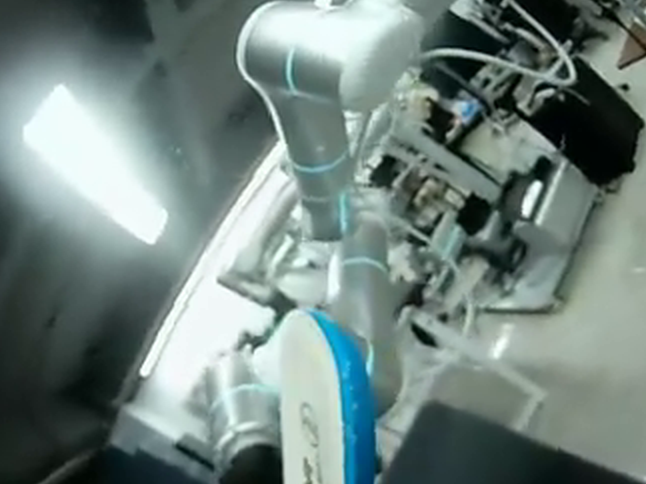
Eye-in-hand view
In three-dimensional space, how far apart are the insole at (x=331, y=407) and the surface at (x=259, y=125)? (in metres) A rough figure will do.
4.8

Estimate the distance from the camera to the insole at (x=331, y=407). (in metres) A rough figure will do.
0.1

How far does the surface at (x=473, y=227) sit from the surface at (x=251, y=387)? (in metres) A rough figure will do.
2.2

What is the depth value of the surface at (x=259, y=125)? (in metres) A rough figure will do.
4.7

